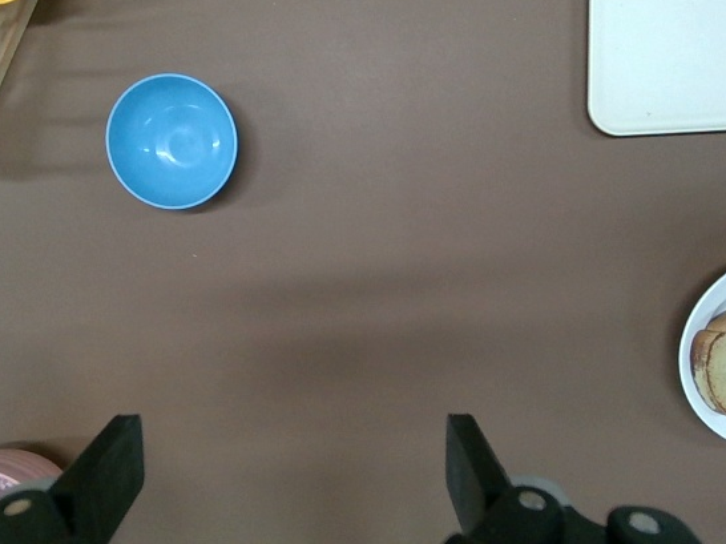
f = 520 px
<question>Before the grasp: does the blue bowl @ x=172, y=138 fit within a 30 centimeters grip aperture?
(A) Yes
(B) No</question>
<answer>A</answer>
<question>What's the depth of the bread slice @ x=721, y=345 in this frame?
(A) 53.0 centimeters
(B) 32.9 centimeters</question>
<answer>A</answer>
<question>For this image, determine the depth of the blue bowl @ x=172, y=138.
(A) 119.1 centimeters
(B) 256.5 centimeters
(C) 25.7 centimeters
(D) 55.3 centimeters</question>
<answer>D</answer>
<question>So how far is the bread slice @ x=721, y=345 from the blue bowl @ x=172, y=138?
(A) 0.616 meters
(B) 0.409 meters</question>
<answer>A</answer>
